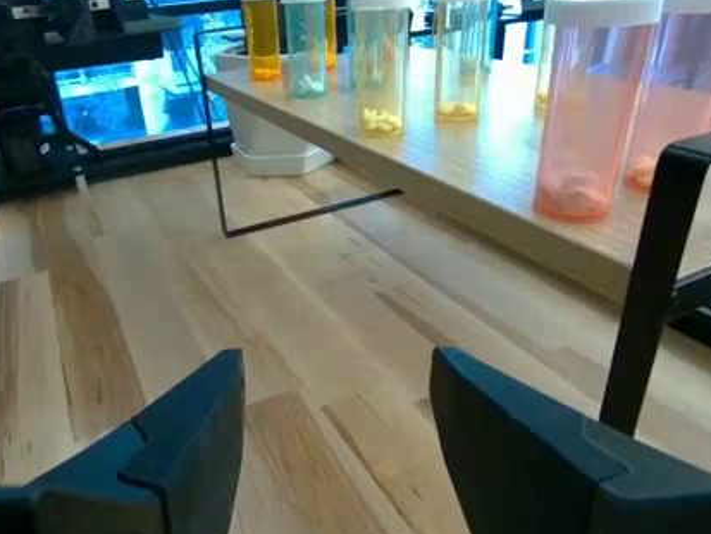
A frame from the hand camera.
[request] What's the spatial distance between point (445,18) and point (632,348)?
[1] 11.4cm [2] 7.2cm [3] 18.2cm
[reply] [3] 18.2cm
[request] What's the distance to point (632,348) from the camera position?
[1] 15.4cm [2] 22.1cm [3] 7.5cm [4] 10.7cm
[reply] [1] 15.4cm
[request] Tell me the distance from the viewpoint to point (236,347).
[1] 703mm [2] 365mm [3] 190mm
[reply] [2] 365mm
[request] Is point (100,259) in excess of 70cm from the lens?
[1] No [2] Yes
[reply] [1] No
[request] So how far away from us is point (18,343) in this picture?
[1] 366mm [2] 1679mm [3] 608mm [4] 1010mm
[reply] [1] 366mm
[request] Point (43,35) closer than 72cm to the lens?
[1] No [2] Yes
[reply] [2] Yes
